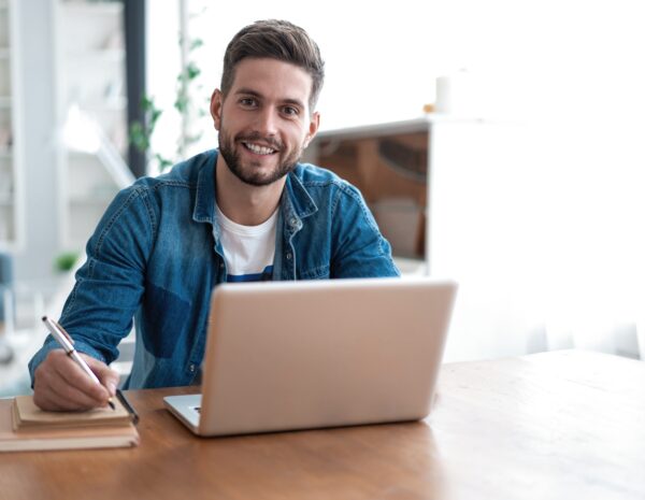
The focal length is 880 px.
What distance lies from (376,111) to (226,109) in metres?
1.96

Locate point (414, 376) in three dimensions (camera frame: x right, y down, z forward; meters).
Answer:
(0.12, 0.17, 1.15)

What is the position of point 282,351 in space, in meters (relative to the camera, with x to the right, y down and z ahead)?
(-0.05, 0.12, 1.05)

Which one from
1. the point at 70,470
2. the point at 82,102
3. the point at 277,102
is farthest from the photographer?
the point at 82,102

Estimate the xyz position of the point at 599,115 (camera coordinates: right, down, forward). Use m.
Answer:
(0.75, -0.37, 2.39)

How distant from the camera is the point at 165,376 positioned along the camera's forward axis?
166 centimetres

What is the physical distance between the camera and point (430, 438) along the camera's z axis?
1.12m

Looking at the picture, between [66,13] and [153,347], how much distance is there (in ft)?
19.0

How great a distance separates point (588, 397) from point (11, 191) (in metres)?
6.38

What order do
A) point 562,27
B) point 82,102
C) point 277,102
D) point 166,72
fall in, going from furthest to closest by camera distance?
point 82,102 > point 166,72 > point 562,27 > point 277,102

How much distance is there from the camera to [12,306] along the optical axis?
16.7ft

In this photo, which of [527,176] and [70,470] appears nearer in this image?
[70,470]

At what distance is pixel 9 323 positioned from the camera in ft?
16.6

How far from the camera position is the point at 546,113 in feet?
8.55

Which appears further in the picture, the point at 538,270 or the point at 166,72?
the point at 166,72

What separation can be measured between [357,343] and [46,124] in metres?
6.39

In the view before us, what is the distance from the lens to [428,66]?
3234 millimetres

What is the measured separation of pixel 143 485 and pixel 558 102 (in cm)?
196

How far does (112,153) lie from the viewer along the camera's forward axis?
14.4 ft

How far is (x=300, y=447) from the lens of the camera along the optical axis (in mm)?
1071

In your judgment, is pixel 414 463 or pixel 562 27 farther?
pixel 562 27

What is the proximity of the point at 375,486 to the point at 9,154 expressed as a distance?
6.58 m

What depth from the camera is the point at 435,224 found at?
2.82 metres
